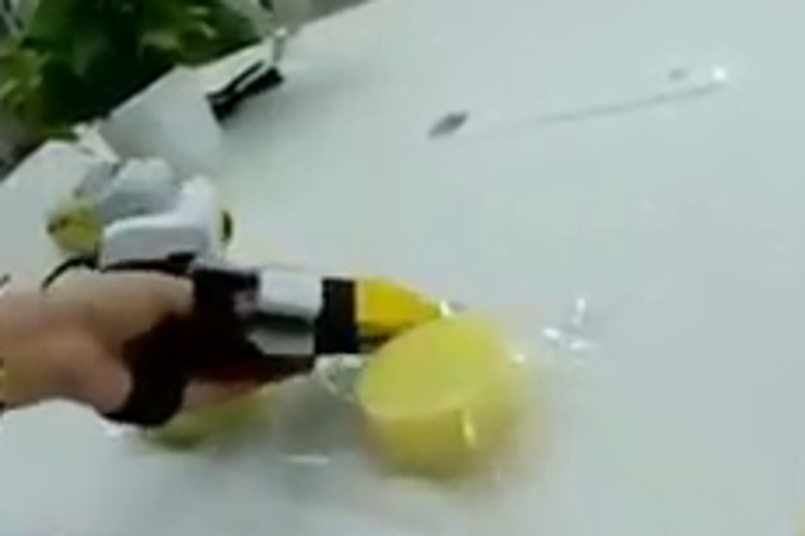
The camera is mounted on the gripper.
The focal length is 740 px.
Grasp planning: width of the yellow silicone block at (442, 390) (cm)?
7.6 centimetres

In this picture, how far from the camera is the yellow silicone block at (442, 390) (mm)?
324 millimetres

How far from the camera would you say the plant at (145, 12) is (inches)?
32.8 inches

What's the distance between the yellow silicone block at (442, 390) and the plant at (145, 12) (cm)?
71.0 centimetres

